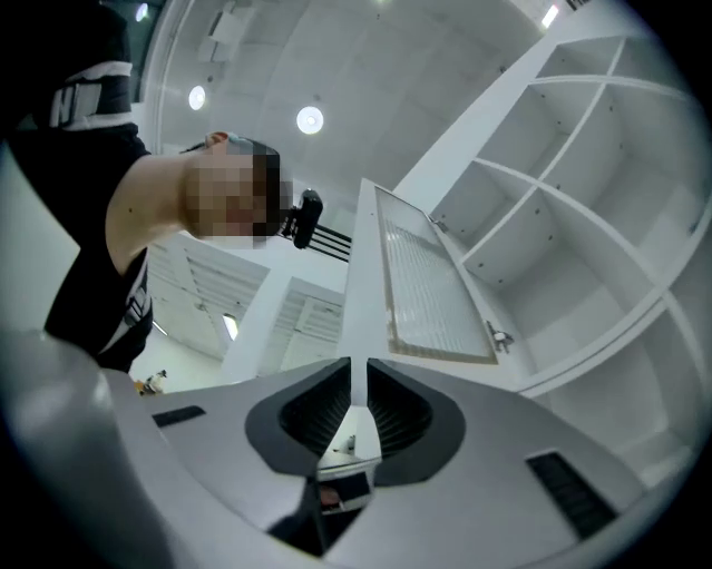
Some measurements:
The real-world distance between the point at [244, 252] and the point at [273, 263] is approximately 34 cm.
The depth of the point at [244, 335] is 110 cm.
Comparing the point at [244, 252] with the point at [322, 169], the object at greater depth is the point at [322, 169].
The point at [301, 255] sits 185 cm from the camera.
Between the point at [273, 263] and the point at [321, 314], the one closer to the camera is the point at [273, 263].
